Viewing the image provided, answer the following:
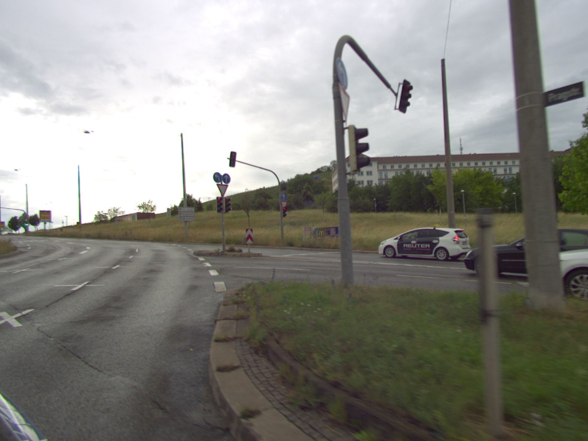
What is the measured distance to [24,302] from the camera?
8993 mm

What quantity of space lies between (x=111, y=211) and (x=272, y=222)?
35.1 metres

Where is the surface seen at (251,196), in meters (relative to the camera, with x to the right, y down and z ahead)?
(-5.98, -3.36, 53.97)

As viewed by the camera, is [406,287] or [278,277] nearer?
[406,287]

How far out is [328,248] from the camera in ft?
86.4

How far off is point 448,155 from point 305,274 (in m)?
12.8

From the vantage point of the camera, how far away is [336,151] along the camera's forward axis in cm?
715

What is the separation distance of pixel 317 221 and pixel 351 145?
54.7 meters

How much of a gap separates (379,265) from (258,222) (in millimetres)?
52684

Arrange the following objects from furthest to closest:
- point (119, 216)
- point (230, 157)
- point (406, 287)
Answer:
point (119, 216), point (230, 157), point (406, 287)

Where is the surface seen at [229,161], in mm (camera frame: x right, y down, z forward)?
(-4402, -3965, 26169)

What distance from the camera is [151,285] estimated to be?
1088cm

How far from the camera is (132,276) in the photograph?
551 inches

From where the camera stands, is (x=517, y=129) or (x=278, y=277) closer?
(x=517, y=129)

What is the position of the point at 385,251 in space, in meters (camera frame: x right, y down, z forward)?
(4.85, 1.60, 19.70)

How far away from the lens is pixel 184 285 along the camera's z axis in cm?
1081

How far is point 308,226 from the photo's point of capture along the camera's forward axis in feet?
170

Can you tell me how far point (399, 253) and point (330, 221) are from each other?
39918 millimetres

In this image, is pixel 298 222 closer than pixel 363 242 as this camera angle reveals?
No

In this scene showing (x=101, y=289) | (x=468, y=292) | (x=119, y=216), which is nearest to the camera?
(x=468, y=292)

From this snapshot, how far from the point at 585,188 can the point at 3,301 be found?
24.5 meters

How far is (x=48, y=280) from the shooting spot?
43.2 feet

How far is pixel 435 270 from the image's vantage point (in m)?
15.1
